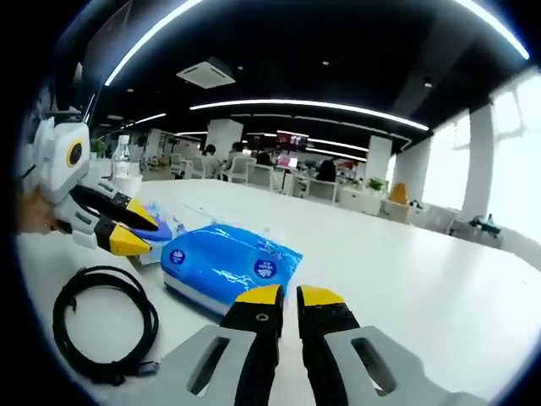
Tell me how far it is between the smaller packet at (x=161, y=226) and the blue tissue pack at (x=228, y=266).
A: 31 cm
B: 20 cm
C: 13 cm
B: 20 cm

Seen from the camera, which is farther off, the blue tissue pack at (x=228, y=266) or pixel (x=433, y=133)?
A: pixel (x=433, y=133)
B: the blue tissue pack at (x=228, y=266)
A: pixel (x=433, y=133)

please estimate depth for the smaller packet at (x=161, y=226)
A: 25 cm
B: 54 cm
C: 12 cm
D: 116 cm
A: 25 cm

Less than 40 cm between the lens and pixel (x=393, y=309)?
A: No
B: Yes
B: Yes

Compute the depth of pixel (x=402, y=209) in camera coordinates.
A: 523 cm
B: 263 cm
B: 263 cm

